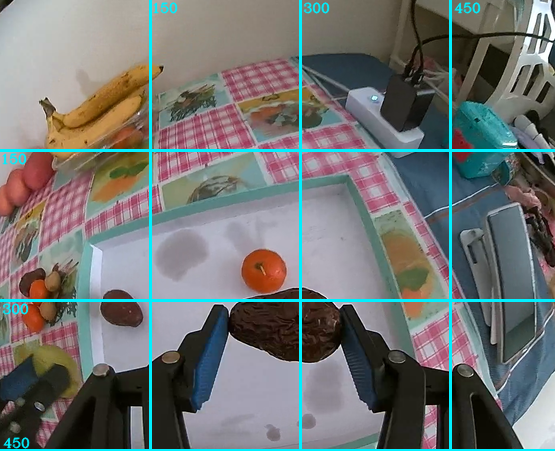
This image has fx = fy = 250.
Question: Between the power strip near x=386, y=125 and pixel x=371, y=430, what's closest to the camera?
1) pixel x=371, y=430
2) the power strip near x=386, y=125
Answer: 1)

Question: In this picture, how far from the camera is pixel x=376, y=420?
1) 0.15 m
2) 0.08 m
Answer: 1)

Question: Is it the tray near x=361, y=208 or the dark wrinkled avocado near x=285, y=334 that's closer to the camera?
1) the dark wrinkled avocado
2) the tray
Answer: 1)

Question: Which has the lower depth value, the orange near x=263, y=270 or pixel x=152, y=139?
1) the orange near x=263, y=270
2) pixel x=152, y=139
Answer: 1)

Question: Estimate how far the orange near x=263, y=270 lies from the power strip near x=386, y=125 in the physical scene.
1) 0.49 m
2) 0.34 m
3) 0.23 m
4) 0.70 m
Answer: 3)

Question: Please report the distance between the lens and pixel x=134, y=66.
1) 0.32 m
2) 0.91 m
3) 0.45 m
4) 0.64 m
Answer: 1)

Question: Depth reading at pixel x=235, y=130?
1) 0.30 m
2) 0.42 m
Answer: 1)

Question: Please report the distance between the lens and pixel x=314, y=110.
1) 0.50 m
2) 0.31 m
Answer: 2)

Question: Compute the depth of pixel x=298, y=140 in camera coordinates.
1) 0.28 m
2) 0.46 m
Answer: 1)

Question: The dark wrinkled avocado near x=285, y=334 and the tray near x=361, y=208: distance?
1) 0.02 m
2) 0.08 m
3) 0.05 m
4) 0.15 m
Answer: 4)

